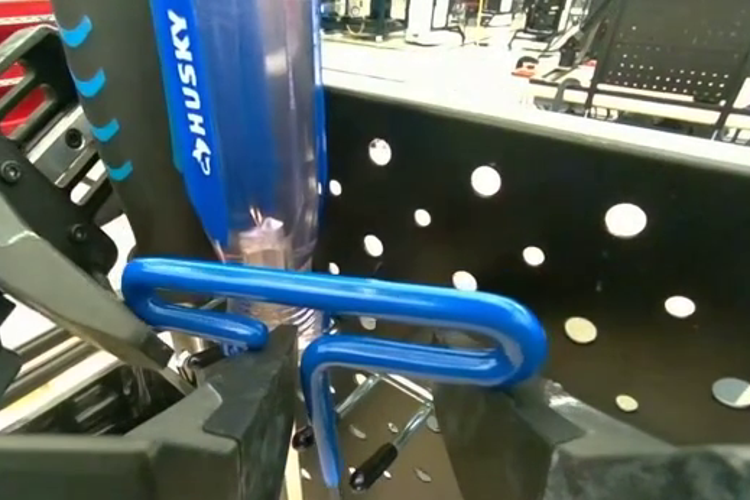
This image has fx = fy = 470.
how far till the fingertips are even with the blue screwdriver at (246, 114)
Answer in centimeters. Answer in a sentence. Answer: Along the gripper's pointing direction, the blue screwdriver at (246, 114) lies ahead of the fingertips by 1.3cm.
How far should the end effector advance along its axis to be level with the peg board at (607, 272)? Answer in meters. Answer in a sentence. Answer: Looking down the gripper's axis, the fingertips are behind the peg board at (607, 272) by 0.006m.
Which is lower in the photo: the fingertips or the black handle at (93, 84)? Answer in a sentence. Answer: The fingertips are lower in the photo.
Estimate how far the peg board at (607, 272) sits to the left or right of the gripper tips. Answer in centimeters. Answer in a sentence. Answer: Compared with the fingertips, the peg board at (607, 272) sits off to the side by 5.8cm right.
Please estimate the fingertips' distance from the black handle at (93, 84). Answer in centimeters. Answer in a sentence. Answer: Measured from the fingertips, the black handle at (93, 84) is 9.3cm away.
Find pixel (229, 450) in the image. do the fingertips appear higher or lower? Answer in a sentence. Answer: The fingertips are higher in the image.
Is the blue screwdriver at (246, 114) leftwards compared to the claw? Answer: Yes.
